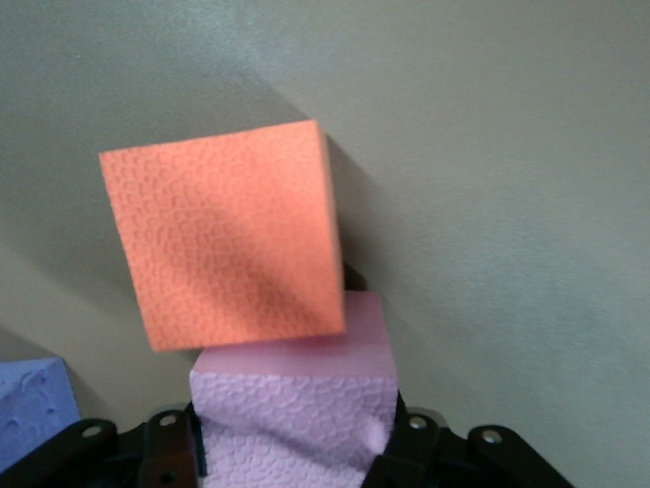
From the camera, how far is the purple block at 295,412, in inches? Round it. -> In this image, the depth of the purple block at 295,412 is roughly 5 in.
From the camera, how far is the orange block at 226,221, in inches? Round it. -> In this image, the depth of the orange block at 226,221 is roughly 4 in.
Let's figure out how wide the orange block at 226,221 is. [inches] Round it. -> The physical width of the orange block at 226,221 comes out to 2 in.
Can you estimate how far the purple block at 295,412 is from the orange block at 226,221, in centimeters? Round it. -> The distance from the orange block at 226,221 to the purple block at 295,412 is 6 cm.
